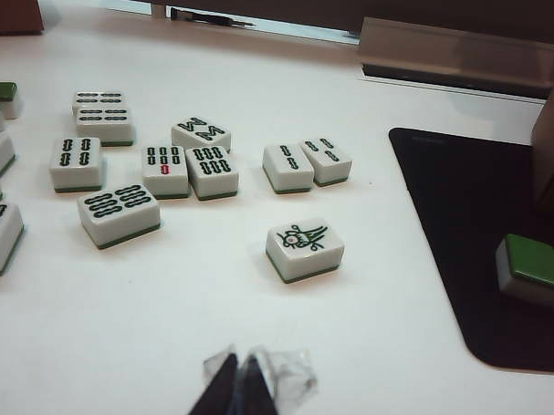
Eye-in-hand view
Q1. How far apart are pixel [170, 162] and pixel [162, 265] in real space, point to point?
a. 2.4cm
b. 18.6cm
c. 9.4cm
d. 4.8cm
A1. c. 9.4cm

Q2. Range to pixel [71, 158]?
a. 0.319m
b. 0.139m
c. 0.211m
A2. a. 0.319m

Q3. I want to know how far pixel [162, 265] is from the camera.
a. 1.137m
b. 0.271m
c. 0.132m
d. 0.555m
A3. b. 0.271m

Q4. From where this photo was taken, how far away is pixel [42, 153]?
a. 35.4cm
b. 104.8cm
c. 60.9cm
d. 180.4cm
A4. a. 35.4cm

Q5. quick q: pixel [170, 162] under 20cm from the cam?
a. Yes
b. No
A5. b. No

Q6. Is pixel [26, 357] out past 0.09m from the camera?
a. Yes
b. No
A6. a. Yes

